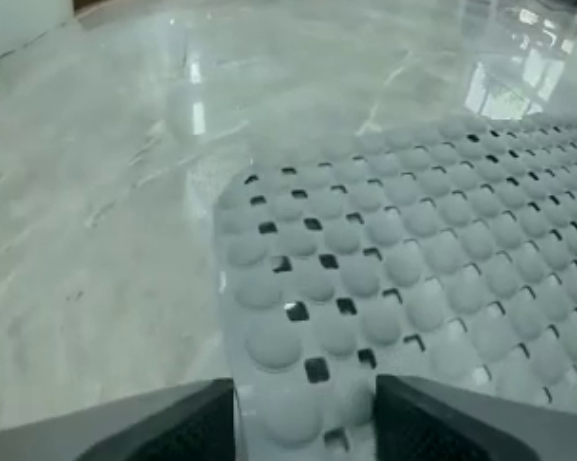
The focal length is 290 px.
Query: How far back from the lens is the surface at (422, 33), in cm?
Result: 41.7 cm
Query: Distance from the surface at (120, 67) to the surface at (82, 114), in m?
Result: 0.145 m
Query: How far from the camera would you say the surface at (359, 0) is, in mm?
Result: 576 mm
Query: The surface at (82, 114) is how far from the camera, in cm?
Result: 30.7 cm
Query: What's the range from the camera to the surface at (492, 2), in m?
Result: 0.734 m
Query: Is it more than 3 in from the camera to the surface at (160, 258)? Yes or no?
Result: yes
